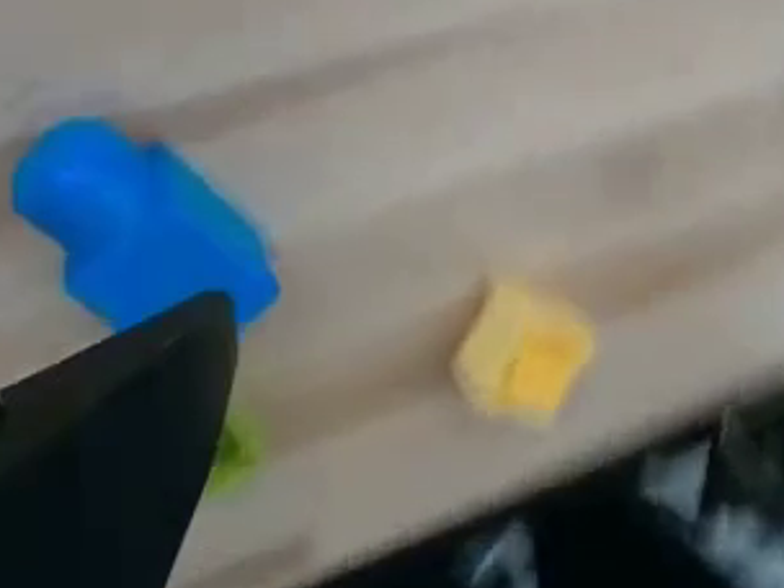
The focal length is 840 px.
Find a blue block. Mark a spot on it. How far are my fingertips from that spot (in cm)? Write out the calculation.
Where the fingertips would meet: pixel (535, 321), depth ≈ 11.0 cm
Blue block: pixel (143, 228), depth ≈ 17.9 cm
Forward = object depth - fingertip depth = 17.9 - 11.0 = 6.9 cm
Right of the fingertips ≈ -7.8 cm
Down from the fingertips ≈ -0.8 cm
Distance = √(forward² + right² + down²) = √(6.9² + (-7.8)² + (-0.8)²) = 10.4 cm
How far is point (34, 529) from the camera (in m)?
0.066
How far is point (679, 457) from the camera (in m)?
0.351
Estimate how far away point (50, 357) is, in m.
0.219
